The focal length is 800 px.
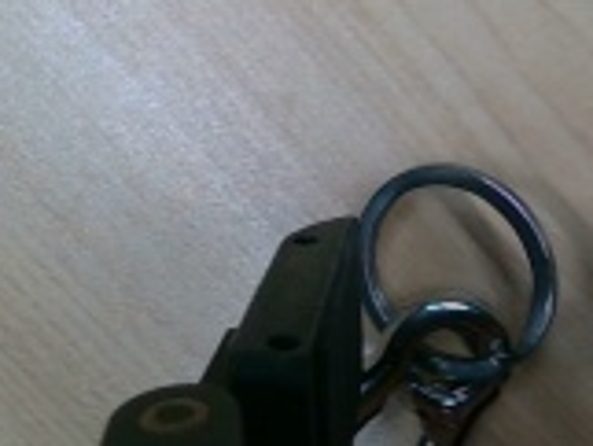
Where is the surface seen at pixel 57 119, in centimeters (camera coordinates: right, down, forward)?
(-3.5, -1.5, 12.6)

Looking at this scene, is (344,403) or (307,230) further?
(307,230)

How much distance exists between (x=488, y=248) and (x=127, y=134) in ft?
0.182

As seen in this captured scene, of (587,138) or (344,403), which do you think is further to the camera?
(587,138)

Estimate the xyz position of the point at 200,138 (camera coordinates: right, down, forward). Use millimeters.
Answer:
(-13, -12, 121)

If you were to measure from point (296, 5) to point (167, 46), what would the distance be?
2.0cm

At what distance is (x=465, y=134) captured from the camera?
111 mm

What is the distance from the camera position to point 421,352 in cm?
11.4

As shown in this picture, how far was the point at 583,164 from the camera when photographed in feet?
0.351

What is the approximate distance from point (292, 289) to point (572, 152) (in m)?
0.048

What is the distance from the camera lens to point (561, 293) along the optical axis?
11.0 cm

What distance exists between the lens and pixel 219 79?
4.69 inches

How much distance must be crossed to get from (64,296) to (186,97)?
0.120 feet

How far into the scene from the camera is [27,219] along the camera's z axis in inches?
5.10

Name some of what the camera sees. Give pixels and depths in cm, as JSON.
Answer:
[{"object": "clasp", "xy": [451, 352], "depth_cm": 11.4}]

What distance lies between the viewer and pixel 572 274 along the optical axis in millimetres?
109

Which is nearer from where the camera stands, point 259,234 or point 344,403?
point 344,403

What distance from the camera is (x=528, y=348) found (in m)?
0.110
